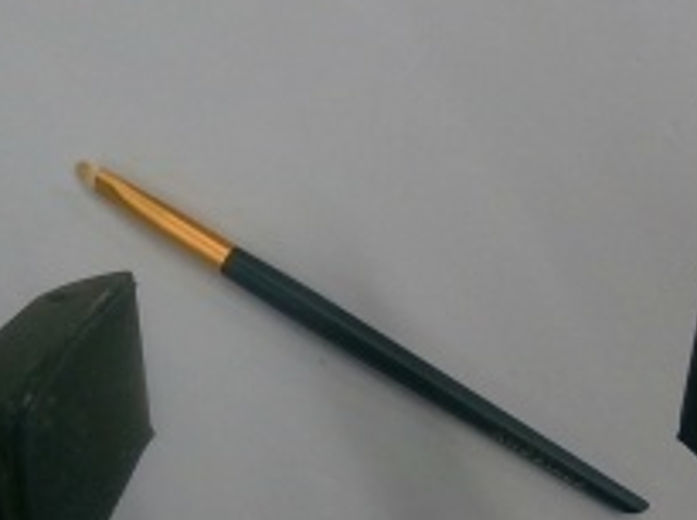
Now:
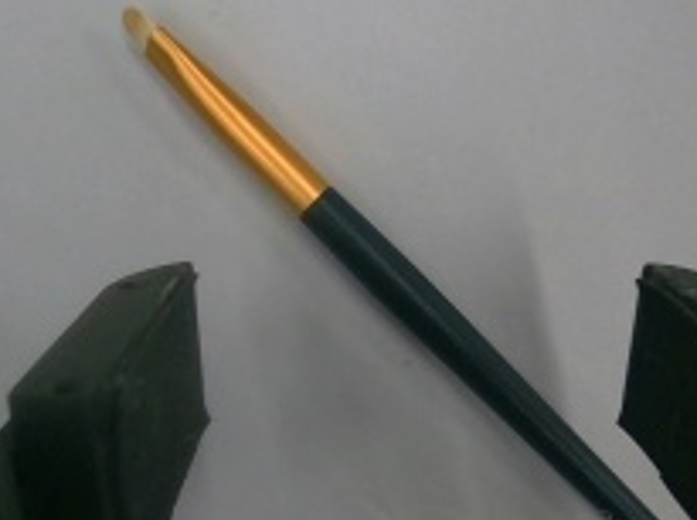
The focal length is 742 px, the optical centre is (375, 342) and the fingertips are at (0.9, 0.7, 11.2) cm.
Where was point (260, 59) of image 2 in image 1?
[175, 177]
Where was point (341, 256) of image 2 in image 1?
[257, 293]
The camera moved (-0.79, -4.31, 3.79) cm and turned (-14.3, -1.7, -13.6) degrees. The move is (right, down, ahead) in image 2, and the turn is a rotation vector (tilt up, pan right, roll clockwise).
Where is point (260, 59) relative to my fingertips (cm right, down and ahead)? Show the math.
Same point in image 1: (175, 177)
Lens distortion: small
Without the rotation = (175, 177) rotated by (14.3, 1.7, 13.6) degrees = (251, -76)
Parallax in y = -76 - 59 = -135 px
Pixels from centre = -76 - 342 = -418 px
Depth = (focal length * move down - pixels from centre * move ahead) / parallax = (742 * (-4.31) - (-418) * 3.79) / (-135) = (-3198.02 - (-1584.22)) / (-135) = -1613.8 / (-135) = 12.0 cm
Right of the camera = (x - centre x) * depth / focal length = (260 - 375) * 12.0 / 742 = -1.9 cm
Down from the camera = (y - centre y) * depth / focal length = (59 - 342) * 12.0 / 742 = -4.6 cm
From the fingertips = (right, down, depth) - fingertips = (-1.9, -4.6, 12.0) - (0.9, 0.7, 11.2) = (-2.8, -5.3, 0.8) cm
Is that point where the fingertips would close? no
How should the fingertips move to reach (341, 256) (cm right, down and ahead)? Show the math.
Same point in image 1: (257, 293)
Lens distortion: small
Without the rotation = (257, 293) rotated by (14.3, 1.7, 13.6) degrees = (312, 76)
Parallax in y = 76 - 256 = -180 px
Pixels from centre = 76 - 342 = -266 px
Depth = (focal length * move down - pixels from centre * move ahead) / parallax = (742 * (-4.31) - (-266) * 3.79) / (-180) = (-3198.02 - (-1008.14)) / (-180) = -2189.88 / (-180) = 12.2 cm
Right of the camera = (x - centre x) * depth / focal length = (341 - 375) * 12.2 / 742 = -0.6 cm
Down from the camera = (y - centre y) * depth / focal length = (256 - 342) * 12.2 / 742 = -1.4 cm
From the fingertips = (right, down, depth) - fingertips = (-0.6, -1.4, 12.2) - (0.9, 0.7, 11.2) = (-1.5, -2.1, 1.0) cm
Is that point where the fingertips would close? no
